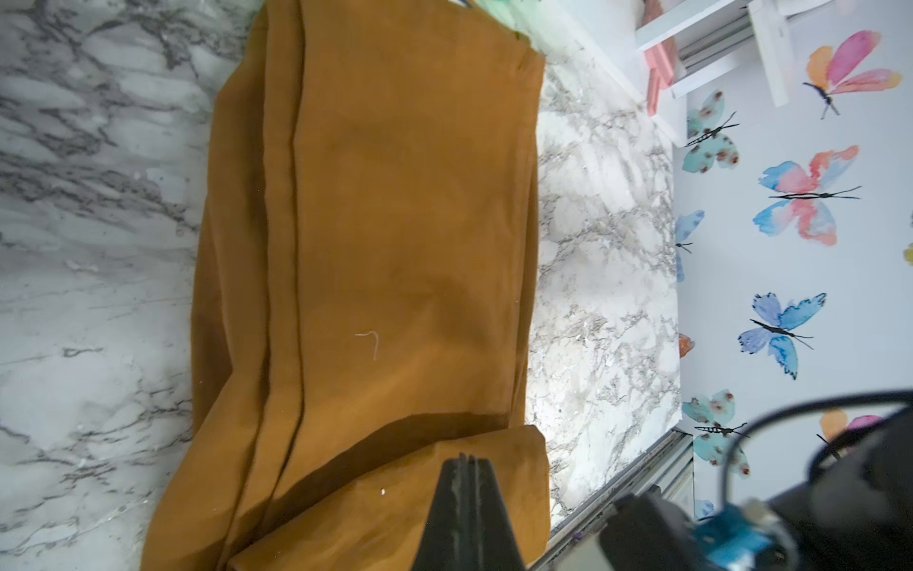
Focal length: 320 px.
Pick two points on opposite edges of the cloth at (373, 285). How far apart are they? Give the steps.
Real size ≈ 23.1 cm
Opposite edges: (194, 285), (534, 285)
Apparent size = 534 - 194 = 340 px
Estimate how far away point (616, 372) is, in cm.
47.1
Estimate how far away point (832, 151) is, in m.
0.529
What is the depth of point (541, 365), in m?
0.353
